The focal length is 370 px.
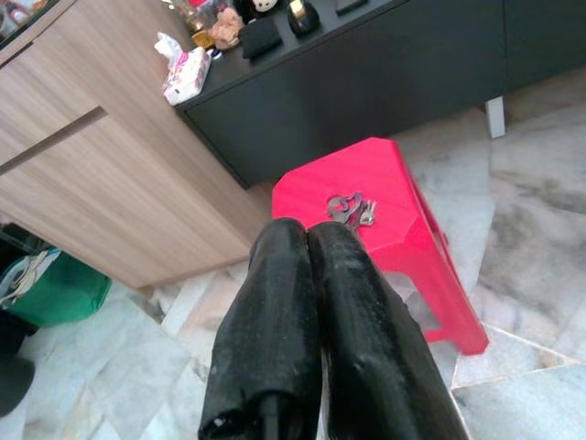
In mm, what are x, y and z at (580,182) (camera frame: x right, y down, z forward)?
(719, -72, 924)

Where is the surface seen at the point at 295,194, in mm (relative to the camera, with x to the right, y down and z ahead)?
(6, -34, 728)

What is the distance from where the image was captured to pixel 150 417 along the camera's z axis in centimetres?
111.8

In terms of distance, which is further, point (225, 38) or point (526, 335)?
point (225, 38)

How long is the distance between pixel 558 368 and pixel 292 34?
90.8 cm

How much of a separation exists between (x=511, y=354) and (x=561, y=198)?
422 millimetres

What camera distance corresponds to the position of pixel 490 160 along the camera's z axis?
1.082m

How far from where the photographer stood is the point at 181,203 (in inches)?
39.43

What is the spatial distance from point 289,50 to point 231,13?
0.279m

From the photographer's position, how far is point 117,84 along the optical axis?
822 mm

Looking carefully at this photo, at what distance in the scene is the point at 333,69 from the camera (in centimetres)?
87.3

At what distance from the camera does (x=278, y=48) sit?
0.880 m

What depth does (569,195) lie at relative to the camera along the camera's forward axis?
917mm

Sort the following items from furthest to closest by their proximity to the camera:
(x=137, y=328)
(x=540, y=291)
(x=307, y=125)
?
(x=137, y=328)
(x=307, y=125)
(x=540, y=291)

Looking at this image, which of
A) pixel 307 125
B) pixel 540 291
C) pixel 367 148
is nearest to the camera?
pixel 367 148

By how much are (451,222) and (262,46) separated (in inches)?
26.78

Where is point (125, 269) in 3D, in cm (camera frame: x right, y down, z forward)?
(-57.6, 20.1, 128.4)

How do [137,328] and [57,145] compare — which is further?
[137,328]

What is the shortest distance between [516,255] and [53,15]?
1.124 meters

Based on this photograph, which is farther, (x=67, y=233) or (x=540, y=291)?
(x=67, y=233)

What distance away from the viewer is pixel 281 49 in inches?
34.22

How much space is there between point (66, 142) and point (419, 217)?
0.782 m

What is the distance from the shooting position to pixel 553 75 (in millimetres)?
868
